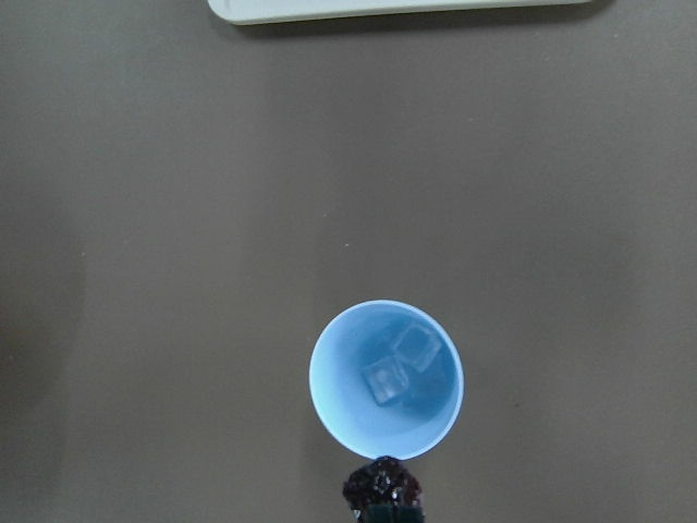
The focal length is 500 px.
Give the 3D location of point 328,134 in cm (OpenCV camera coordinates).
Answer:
(-1.5, -9.0, 36.2)

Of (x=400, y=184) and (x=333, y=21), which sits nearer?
(x=400, y=184)

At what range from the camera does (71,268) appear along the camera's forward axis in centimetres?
41.2

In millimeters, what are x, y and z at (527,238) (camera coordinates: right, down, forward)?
(111, -14, 314)

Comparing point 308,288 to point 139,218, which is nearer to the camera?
point 308,288

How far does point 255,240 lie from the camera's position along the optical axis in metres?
0.367

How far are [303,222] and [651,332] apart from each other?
0.228 metres

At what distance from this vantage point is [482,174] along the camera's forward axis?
1.071 ft

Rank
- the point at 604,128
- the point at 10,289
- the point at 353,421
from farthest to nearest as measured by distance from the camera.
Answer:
1. the point at 10,289
2. the point at 604,128
3. the point at 353,421

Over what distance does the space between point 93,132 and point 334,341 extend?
30.0 centimetres

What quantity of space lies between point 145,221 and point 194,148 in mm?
69

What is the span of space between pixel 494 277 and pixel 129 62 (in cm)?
34.6

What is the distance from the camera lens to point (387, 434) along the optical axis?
0.274 meters

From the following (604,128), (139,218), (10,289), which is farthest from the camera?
(10,289)

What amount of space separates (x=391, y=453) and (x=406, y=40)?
0.892 feet

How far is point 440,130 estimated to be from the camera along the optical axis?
33.8 centimetres

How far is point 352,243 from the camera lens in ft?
1.135

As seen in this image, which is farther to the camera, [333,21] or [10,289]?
[10,289]

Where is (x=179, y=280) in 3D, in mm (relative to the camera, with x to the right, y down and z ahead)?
(-129, 16, 381)

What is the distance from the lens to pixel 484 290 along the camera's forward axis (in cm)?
31.7

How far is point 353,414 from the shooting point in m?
0.282

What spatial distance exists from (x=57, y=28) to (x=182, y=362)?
12.89 inches

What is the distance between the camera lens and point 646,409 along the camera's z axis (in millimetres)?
283
